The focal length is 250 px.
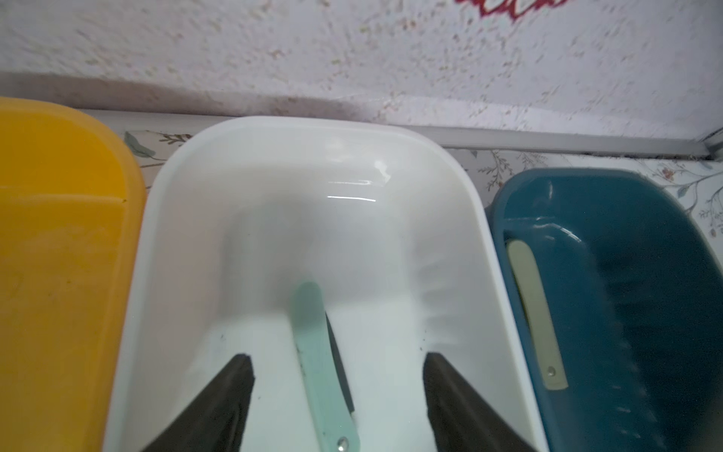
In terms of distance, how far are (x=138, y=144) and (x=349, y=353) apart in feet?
0.630

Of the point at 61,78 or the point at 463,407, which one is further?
the point at 61,78

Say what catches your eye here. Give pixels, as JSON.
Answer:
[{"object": "white box", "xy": [312, 125]}]

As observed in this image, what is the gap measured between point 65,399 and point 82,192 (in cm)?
10.4

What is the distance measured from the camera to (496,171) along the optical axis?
219 mm

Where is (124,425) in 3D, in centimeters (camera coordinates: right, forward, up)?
(-8.2, 9.4, -7.0)

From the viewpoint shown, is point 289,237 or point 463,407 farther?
point 289,237

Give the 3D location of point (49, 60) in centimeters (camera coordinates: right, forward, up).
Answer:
(-19.5, 16.7, 10.3)

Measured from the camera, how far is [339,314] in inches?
6.13

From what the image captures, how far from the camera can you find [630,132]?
28.8cm

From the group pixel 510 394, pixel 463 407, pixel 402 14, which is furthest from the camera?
pixel 402 14

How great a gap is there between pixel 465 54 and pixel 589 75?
12.4 cm

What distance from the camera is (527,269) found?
0.595 ft

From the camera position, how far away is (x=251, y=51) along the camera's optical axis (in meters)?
0.177

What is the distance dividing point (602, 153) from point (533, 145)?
0.092 metres

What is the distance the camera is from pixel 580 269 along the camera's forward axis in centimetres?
20.0

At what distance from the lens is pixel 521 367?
113 mm

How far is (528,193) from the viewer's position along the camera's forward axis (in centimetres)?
17.6
